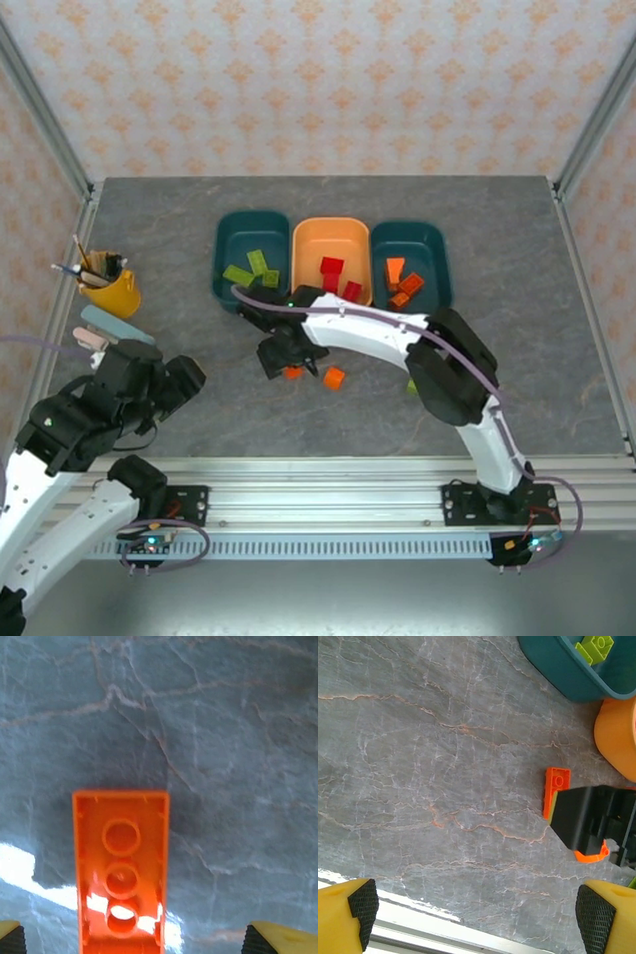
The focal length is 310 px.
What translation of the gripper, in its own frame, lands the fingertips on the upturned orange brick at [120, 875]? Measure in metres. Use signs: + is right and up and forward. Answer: [-0.005, 0.005, 0.023]
